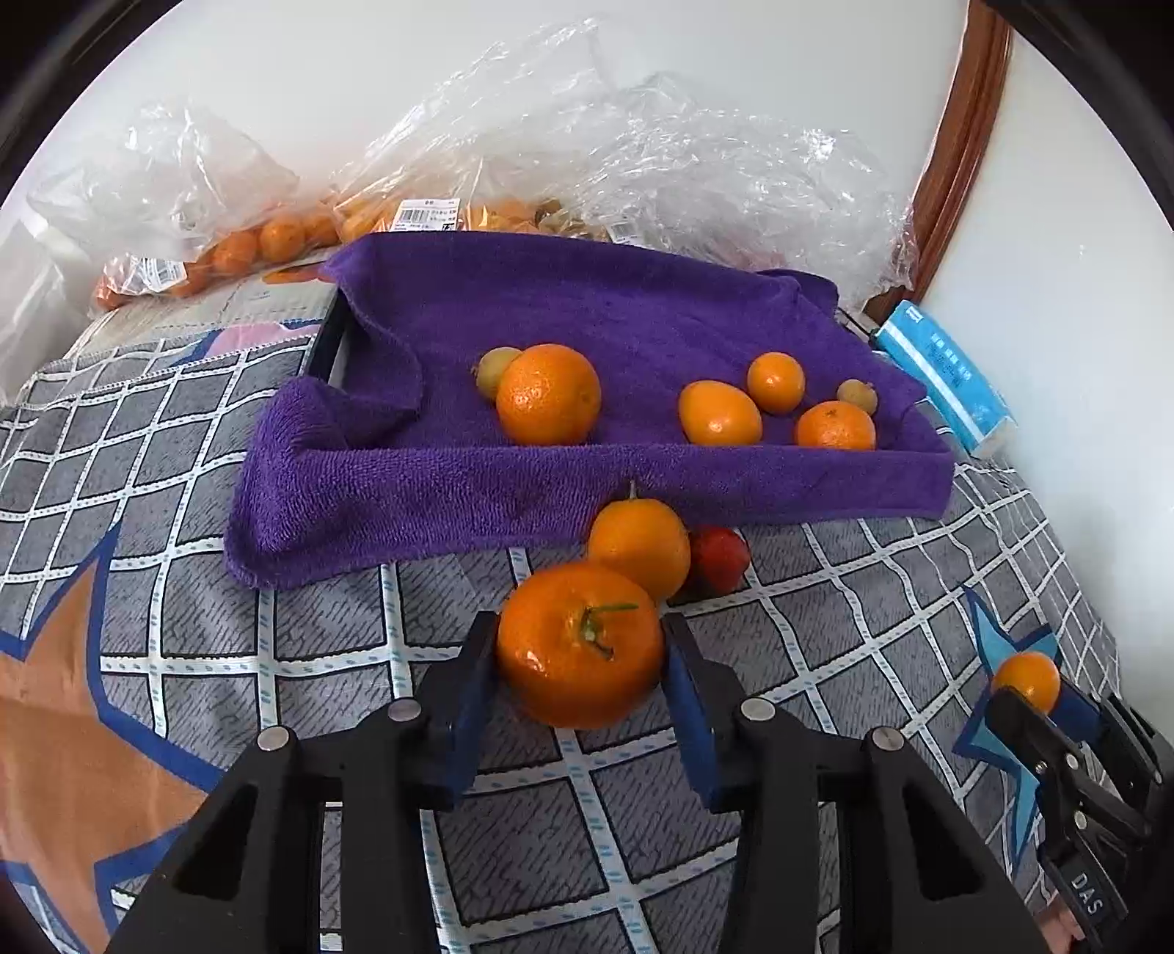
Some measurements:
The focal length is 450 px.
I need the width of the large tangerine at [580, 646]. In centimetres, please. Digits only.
3.8
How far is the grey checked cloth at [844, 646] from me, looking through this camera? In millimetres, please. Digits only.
144
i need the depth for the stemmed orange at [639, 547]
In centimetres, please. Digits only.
12.5
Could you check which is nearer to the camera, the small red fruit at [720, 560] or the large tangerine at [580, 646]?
large tangerine
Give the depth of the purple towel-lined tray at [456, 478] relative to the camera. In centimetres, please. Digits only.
11.7
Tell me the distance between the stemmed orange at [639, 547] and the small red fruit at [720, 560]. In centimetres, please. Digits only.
3.1
